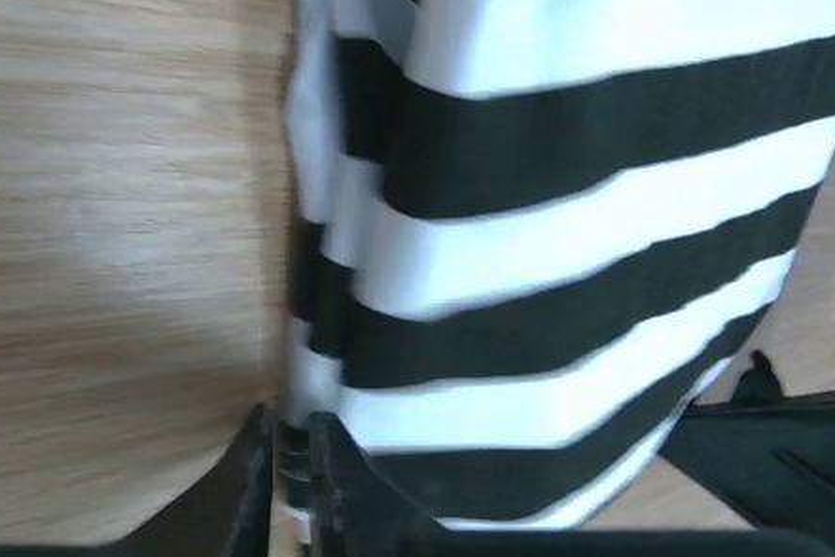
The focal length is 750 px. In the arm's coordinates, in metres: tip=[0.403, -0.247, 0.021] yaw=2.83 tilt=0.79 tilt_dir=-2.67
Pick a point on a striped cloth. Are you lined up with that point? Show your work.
Striped cloth: pixel (576, 84)
Spot straight below the gripper: (279, 412)
Gap right in the picture ≈ 0.037 m
Gap up in the picture ≈ 0.065 m
Picture right, in the arm's axes = (cos(yaw), sin(yaw)) = (cos(2.83), sin(2.83)) = (-0.952, 0.307)
Picture up, in the arm's axes = (-sin(yaw), cos(yaw)) = (-0.307, -0.952)
Move = gap right × picture right + gap up × picture up = 0.037 × (-0.952, 0.307) + 0.065 × (-0.307, -0.952) = (-0.055, -0.051) m
Goal = tip + move = (0.403, -0.247) + (-0.055, -0.051) = (0.348, -0.298) m
Distance to move = √((-0.055)² + (-0.051)²) = 0.075 m
Lined up (within 0.02 m)? 0.075 ≥ 0.02, so no
